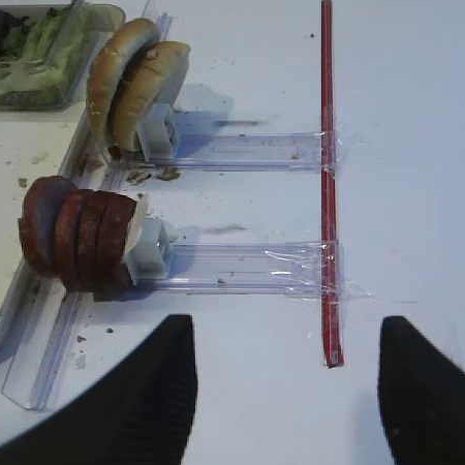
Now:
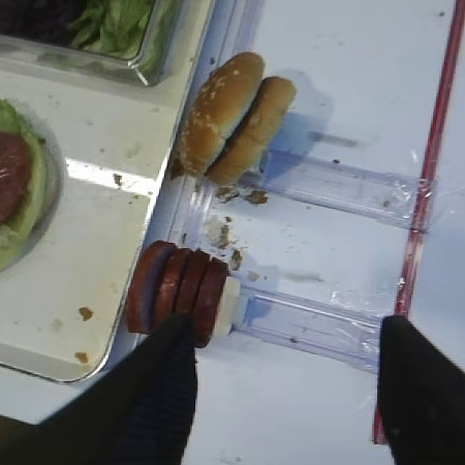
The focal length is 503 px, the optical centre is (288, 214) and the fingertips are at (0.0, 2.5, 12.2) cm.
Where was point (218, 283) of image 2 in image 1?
[127, 206]
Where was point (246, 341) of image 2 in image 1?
[170, 298]
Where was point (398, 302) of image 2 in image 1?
[324, 231]
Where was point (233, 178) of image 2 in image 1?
[137, 116]
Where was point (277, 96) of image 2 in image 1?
[173, 45]
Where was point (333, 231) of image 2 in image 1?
[248, 187]
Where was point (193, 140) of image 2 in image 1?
[94, 75]
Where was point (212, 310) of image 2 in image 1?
[121, 229]
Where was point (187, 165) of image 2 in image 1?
[90, 111]
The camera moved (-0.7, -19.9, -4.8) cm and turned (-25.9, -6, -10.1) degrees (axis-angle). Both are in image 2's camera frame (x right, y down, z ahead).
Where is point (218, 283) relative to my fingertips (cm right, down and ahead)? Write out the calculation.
Match in image 1: (127, 206)
Lens distortion: small
Corrected for the turn = (127, 206) rotated by (25.9, 6, 10.1) degrees = (193, -63)
Shift in y = -63 − 283 = -346 px
Pixels from centre = -63 − 214 = -277 px
Depth = (focal length × move down − pixels from centre × move ahead) / shift = (503 × (-19.9) − (-277) × (-4.8)) / (-346) = (-10009.7 − 1329.6) / (-346) = -11339.3 / (-346) = 32.8 cm
Right of the camera = (x − centre x) × depth / focal length = (218 − 288) × 32.8 / 503 = -4.6 cm
Down from the camera = (y − centre y) × depth / focal length = (283 − 214) × 32.8 / 503 = 4.5 cm
From the fingertips = (right, down, depth) − fingertips = (-4.6, 4.5, 32.8) − (0.0, 2.5, 12.2) = (-4.6, 2.0, 20.6) cm
Between the fingers? no
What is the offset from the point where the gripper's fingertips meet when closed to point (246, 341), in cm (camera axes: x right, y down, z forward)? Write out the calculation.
Match in image 1: (170, 298)
Lens distortion: small
Corrected for the turn = (170, 298) rotated by (25.9, 6, 10.1) degrees = (229, 49)
Shift in y = 49 − 341 = -292 px
Pixels from centre = 49 − 214 = -165 px
Depth = (focal length × move down − pixels from centre × move ahead) / shift = (503 × (-19.9) − (-165) × (-4.8)) / (-292) = (-10009.7 − 792) / (-292) = -10801.7 / (-292) = 37.0 cm
Right of the camera = (x − centre x) × depth / focal length = (246 − 288) × 37.0 / 503 = -3.1 cm
Down from the camera = (y − centre y) × depth / focal length = (341 − 214) × 37.0 / 503 = 9.3 cm
From the fingertips = (right, down, depth) − fingertips = (-3.1, 9.3, 37.0) − (0.0, 2.5, 12.2) = (-3.1, 6.8, 24.8) cm
Between the fingers? no
